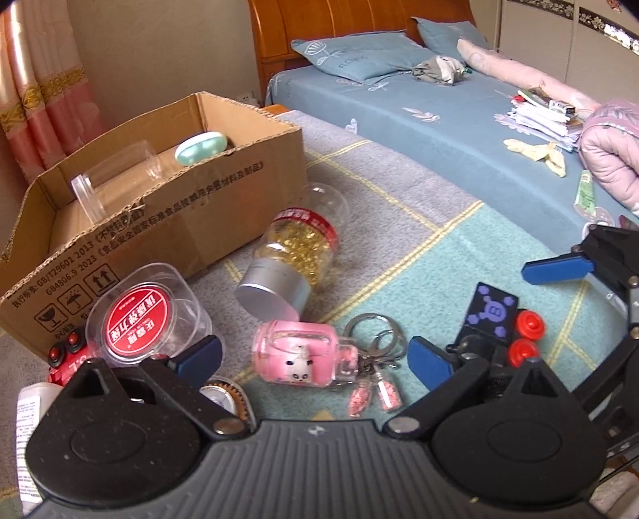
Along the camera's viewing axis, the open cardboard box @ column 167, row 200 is 0.155 m out.
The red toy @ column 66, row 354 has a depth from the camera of 0.137 m.
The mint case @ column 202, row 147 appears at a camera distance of 0.279 m.
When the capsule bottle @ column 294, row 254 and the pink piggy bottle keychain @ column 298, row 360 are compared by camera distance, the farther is the capsule bottle.
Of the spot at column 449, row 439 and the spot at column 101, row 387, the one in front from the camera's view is the spot at column 449, row 439.
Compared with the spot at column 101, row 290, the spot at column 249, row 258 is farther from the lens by 0.063 m.
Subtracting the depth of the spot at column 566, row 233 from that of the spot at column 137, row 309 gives -0.259 m.
